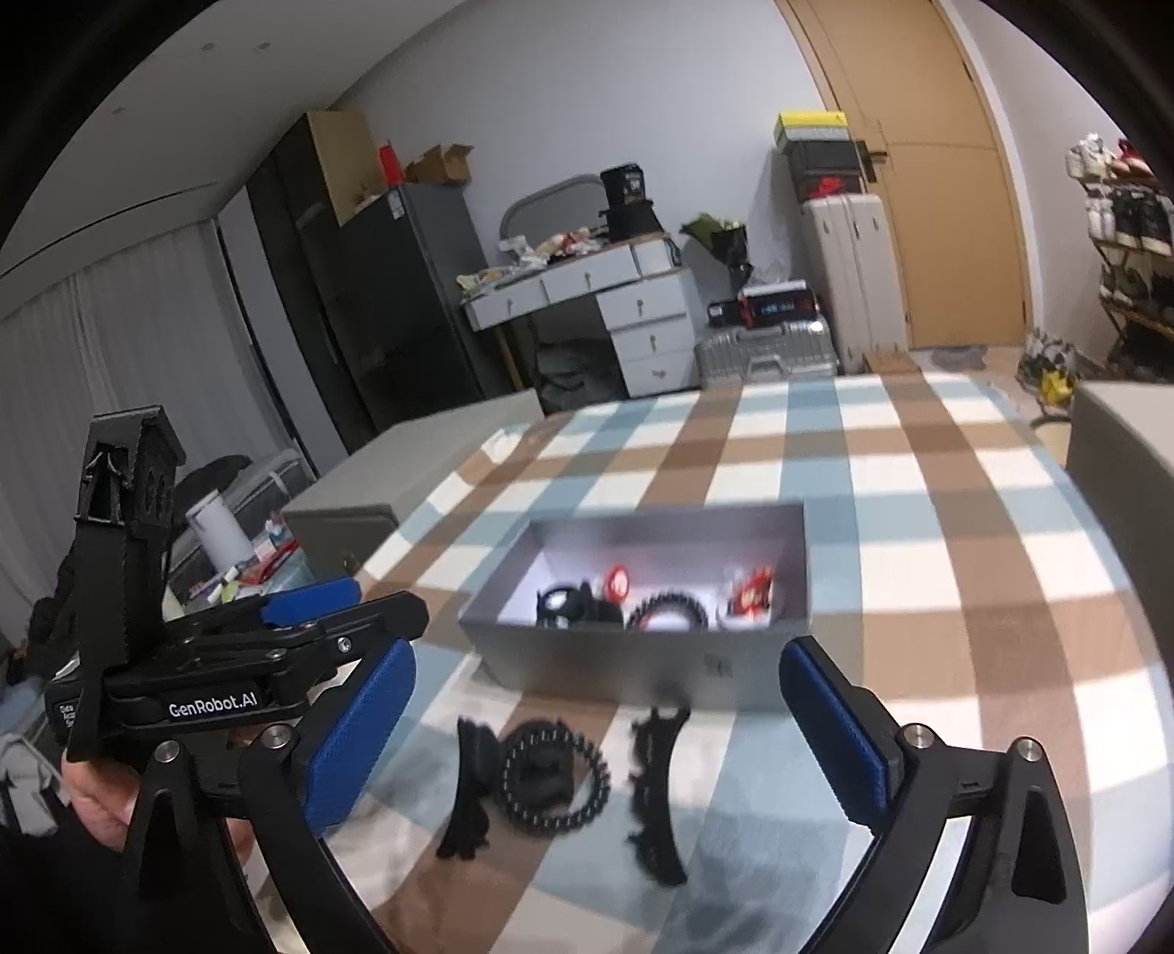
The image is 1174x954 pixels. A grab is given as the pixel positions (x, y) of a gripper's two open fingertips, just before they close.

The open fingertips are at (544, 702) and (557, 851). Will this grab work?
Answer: No

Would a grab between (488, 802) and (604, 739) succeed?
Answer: Yes

